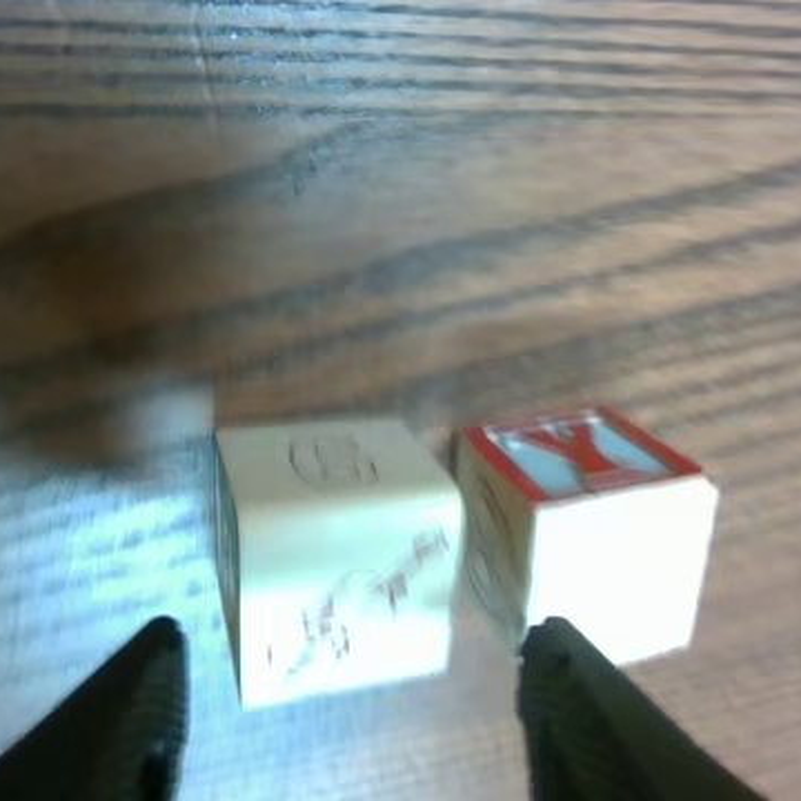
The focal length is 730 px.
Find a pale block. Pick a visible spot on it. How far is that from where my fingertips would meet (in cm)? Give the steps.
Where the fingertips would meet: pixel (341, 658), depth ≈ 9.5 cm
Pale block: pixel (337, 499), depth ≈ 9.3 cm
Ahead = object depth - fingertip depth = 9.3 - 9.5 = -0.2 cm
Right of the fingertips ≈ -0.1 cm
Down from the fingertips ≈ -2.1 cm
Distance = sqrt(ahead^2 + right^2 + down^2) = sqrt((-0.2)^2 + (-0.1)^2 + (-2.1)^2) = 2.1 cm
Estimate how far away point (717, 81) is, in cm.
11.3
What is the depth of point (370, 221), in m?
0.107
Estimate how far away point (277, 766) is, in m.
0.144
